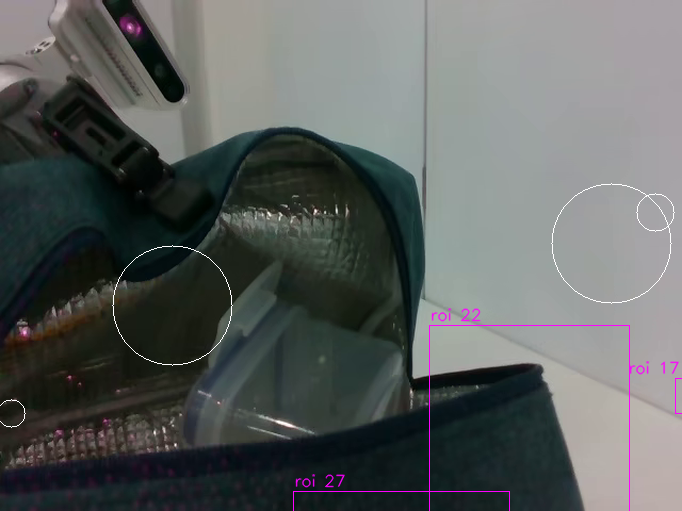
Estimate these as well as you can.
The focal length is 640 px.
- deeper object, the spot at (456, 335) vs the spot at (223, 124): the spot at (223, 124)
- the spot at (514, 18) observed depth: 52 cm
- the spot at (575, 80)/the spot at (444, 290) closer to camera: the spot at (575, 80)
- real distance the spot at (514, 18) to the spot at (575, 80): 8 cm
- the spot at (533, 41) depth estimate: 51 cm
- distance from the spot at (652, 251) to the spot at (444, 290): 23 cm
